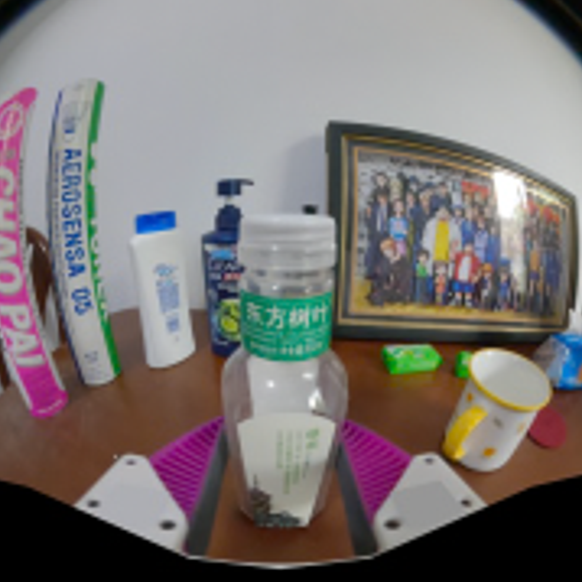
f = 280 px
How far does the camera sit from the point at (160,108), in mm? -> ~432 millimeters
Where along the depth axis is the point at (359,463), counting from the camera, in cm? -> ~9.6 centimeters
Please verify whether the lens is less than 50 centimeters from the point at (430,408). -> yep
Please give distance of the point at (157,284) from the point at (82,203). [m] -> ~0.138 meters
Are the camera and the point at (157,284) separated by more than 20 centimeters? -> yep
